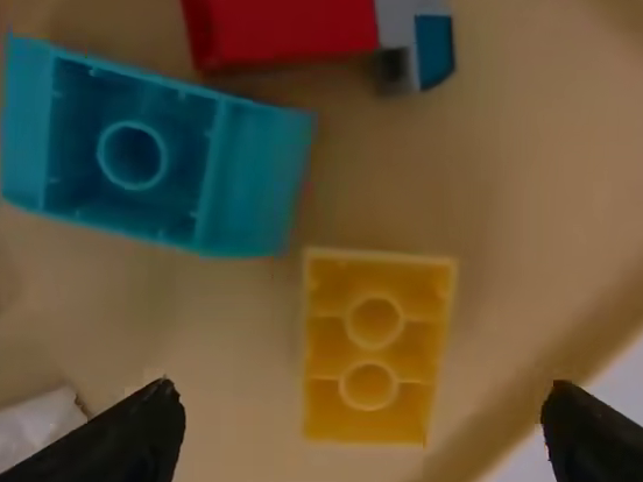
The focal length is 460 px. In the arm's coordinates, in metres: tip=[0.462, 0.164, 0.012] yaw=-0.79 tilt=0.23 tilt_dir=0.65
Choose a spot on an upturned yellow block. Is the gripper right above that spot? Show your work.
Upturned yellow block: pixel (374, 348)
Going straight down, the gripper lands at: (359, 384)
Gap right in the picture ≈ 0.003 m
Gap up in the picture ≈ 0.009 m
Picture right, in the arm's axes = (cos(yaw), sin(yaw)) = (cos(-0.79), sin(-0.79)) = (0.704, -0.710)
Picture up, in the arm's axes = (-sin(yaw), cos(yaw)) = (0.710, 0.704)
Move = gap right * picture right + gap up * picture up = 0.003 * (0.704, -0.710) + 0.009 * (0.710, 0.704) = (0.009, 0.004) m
Target = tip + move = (0.462, 0.164) + (0.009, 0.004) = (0.471, 0.168) m
Length of the move = sqrt(0.009^2 + 0.004^2) = 0.010 m
Lined up (within 0.02 m)? 0.010 < 0.02, so yes
